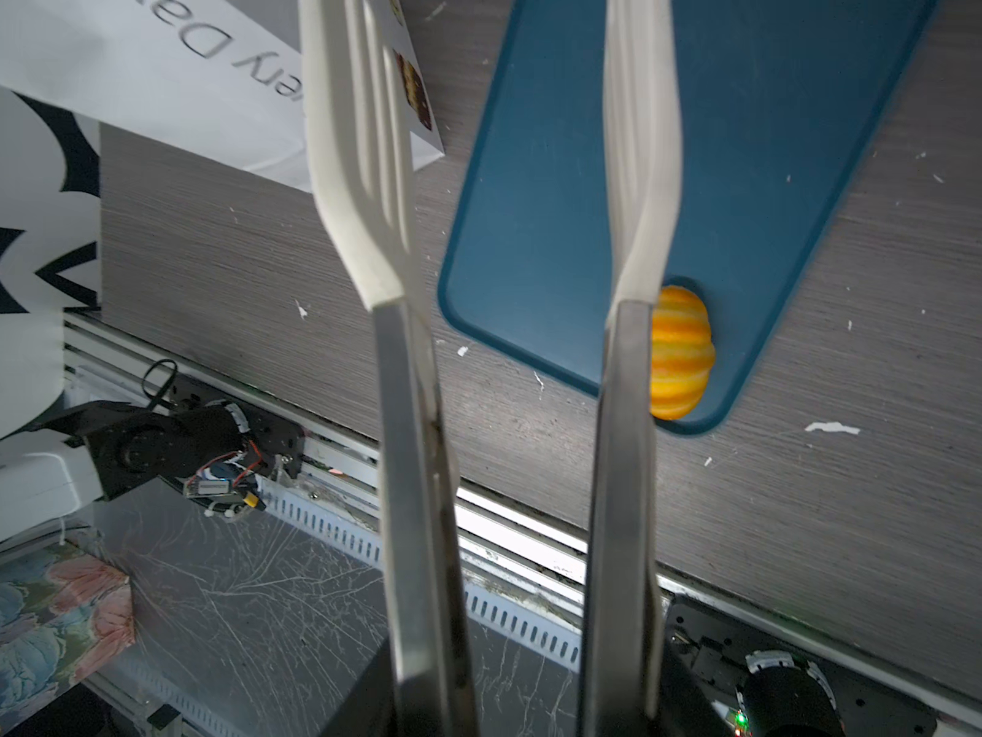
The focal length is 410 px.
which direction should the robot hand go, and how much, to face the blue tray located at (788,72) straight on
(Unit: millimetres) 182mm to the right, then 132mm up.
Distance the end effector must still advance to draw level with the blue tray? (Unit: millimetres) 272mm.
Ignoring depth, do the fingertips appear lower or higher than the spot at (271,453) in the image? Lower.
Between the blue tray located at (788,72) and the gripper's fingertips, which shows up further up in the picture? The blue tray located at (788,72).
